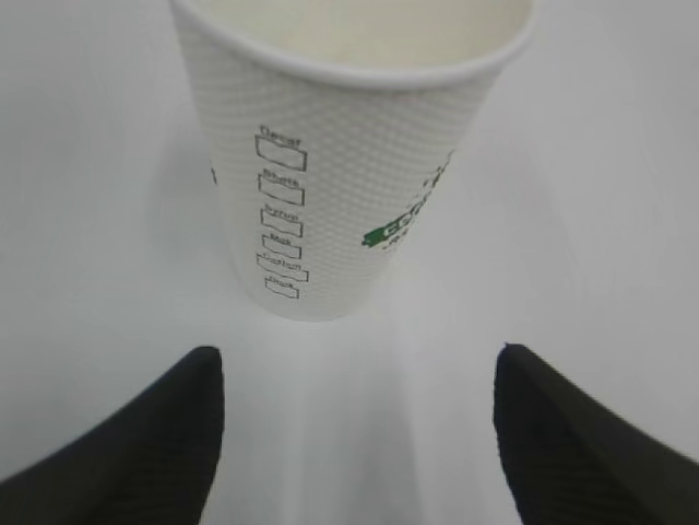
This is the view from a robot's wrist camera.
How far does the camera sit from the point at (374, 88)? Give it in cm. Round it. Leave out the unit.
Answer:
11
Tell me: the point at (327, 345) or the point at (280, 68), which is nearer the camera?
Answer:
point at (280, 68)
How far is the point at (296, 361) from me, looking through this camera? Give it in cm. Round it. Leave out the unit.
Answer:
19
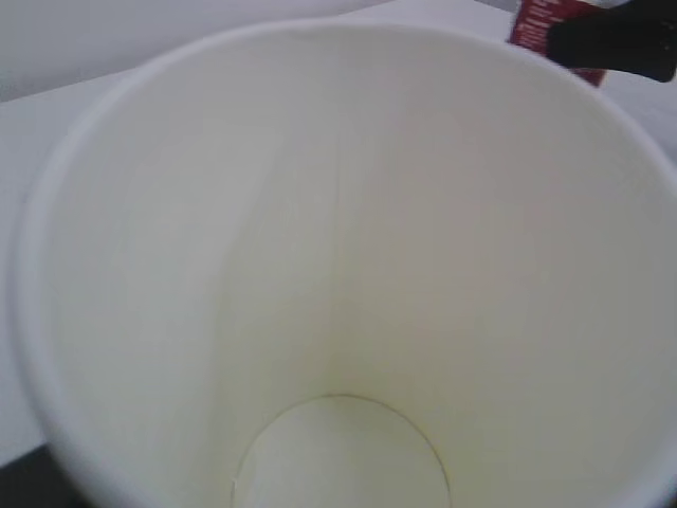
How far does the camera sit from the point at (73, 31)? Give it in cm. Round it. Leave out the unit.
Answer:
42
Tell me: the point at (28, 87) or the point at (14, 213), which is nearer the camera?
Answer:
point at (14, 213)
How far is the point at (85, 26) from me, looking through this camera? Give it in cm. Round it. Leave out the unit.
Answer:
42
